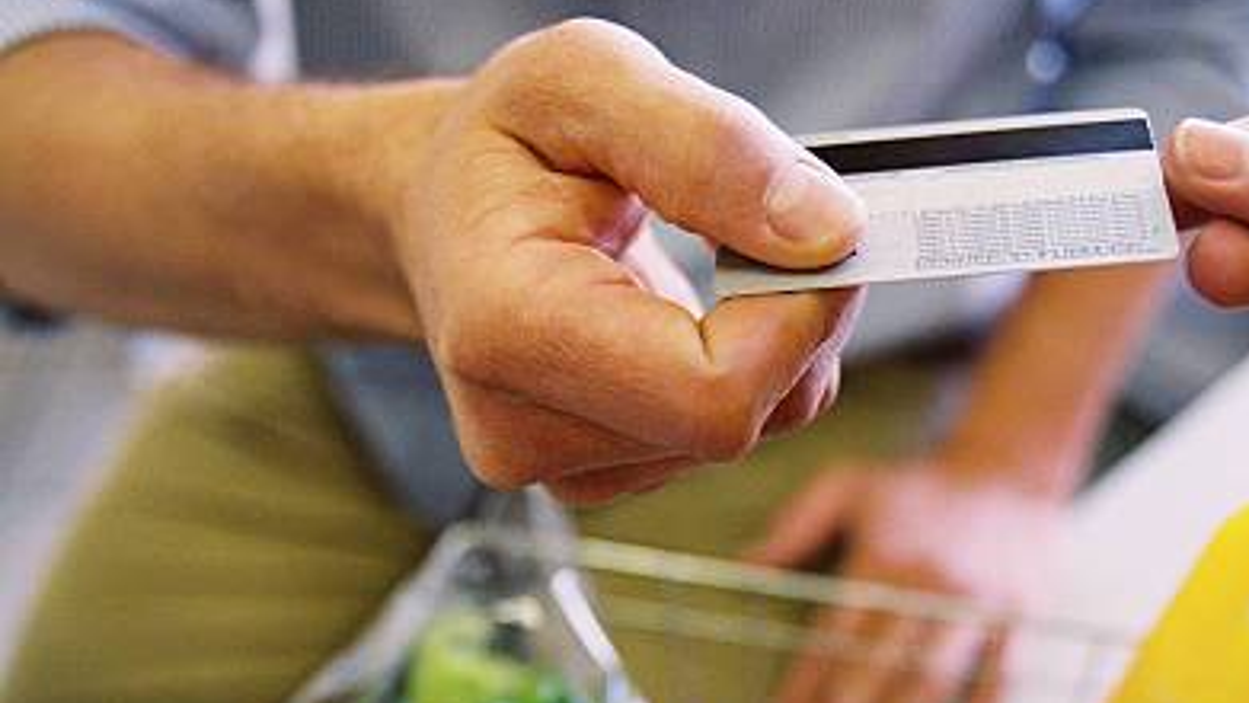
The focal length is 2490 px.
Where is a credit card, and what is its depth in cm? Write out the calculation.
Location: (988, 202)
Opposite edges: (720, 250), (1161, 177)
Apparent span = √((1161 − 720)² + (250 − 177)²) = 447 px
Actual span ≈ 8.3 cm
Distance = focal length × actual span ÷ apparent span = 2490 × 8.3 ÷ 447 = 46.2 cm
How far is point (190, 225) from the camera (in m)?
0.670
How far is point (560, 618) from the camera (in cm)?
62.2
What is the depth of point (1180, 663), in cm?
50.7
